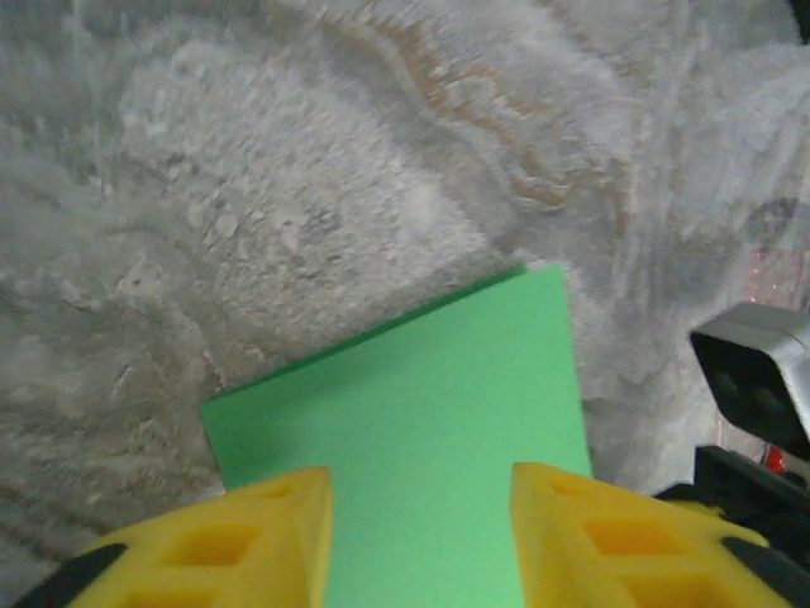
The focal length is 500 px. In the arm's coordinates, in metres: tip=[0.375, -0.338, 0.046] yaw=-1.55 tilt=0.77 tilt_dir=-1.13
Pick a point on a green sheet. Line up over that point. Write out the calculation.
Green sheet: at (420, 414)
Where the gripper would land: (343, 447)
Gap right in the picture ~ 0.022 m
Gap up in the picture ~ 0.002 m
Picture right, in the arm's axes = (cos(yaw), sin(yaw)) = (cos(-1.55), sin(-1.55)) = (0.021, -1.000)
Picture up, in the arm's axes = (-sin(yaw), cos(yaw)) = (1.000, 0.021)
Move = gap right * picture right + gap up * picture up = 0.022 * (0.021, -1.000) + 0.002 * (1.000, 0.021) = (0.002, -0.022) m
New position = tip + move = (0.375, -0.338) + (0.002, -0.022) = (0.377, -0.360) m
Length of the move = sqrt(0.002**2 + (-0.022)**2) = 0.022 m
Lined up before moving (within 0.02 m)? 0.022 >= 0.02, so no
